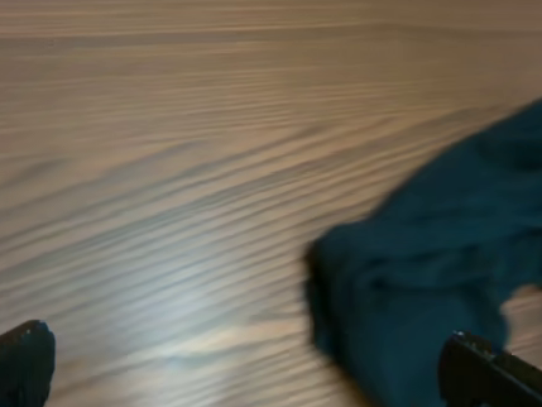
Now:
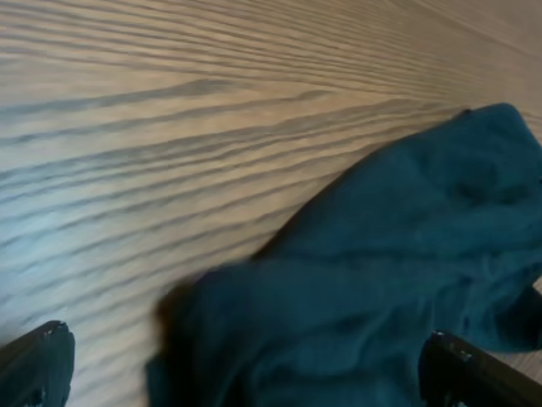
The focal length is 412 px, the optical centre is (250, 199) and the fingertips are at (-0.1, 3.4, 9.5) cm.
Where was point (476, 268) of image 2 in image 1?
[538, 220]
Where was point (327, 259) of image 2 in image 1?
[403, 222]
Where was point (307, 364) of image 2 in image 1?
[397, 280]
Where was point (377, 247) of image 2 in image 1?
[439, 211]
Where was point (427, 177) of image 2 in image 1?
[486, 159]
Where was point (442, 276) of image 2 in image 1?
[503, 227]
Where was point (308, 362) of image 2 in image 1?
[398, 279]
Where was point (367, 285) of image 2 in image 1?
[431, 235]
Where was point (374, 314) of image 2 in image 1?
[441, 252]
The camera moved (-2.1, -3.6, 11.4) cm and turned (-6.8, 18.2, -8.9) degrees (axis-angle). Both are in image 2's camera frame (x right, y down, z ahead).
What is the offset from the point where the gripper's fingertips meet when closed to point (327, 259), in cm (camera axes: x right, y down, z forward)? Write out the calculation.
Match in image 1: (403, 222)
Lens distortion: small
With the camera's turn undone = (403, 222) rotated by (6.8, -18.2, 8.9) degrees = (265, 185)
Disparity in y = 185 - 259 = -74 px
Pixels from centre = 185 - 199 = -14 px
Depth = (focal length · move down - pixels from centre · move ahead) / disparity = (412 · (-3.6) - (-14) · 11.4) / (-74) = (-1483.2 - (-159.6)) / (-74) = -1323.6 / (-74) = 17.9 cm
Right of the camera = (x - centre x) · depth / focal length = (327 - 250) · 17.9 / 412 = 3.3 cm
Down from the camera = (y - centre y) · depth / focal length = (259 - 199) · 17.9 / 412 = 2.6 cm
From the fingertips = (right, down, depth) - fingertips = (3.3, 2.6, 17.9) - (-0.1, 3.4, 9.5) = (3.4, -0.8, 8.4) cm
Between the fingers? no
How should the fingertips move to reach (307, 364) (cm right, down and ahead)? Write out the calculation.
Match in image 1: (397, 280)
Lens distortion: small
With the camera's turn undone = (397, 280) rotated by (6.8, -18.2, 8.9) degrees = (250, 237)
Disparity in y = 237 - 364 = -127 px
Pixels from centre = 237 - 199 = 38 px
Depth = (focal length · move down - pixels from centre · move ahead) / disparity = (412 · (-3.6) - 38 · 11.4) / (-127) = (-1483.2 - 433.2) / (-127) = -1916.4 / (-127) = 15.1 cm
Right of the camera = (x - centre x) · depth / focal length = (307 - 250) · 15.1 / 412 = 2.1 cm
Down from the camera = (y - centre y) · depth / focal length = (364 - 199) · 15.1 / 412 = 6.0 cm
From the fingertips = (right, down, depth) - fingertips = (2.1, 6.0, 15.1) - (-0.1, 3.4, 9.5) = (2.2, 2.6, 5.6) cm
Between the fingers? no
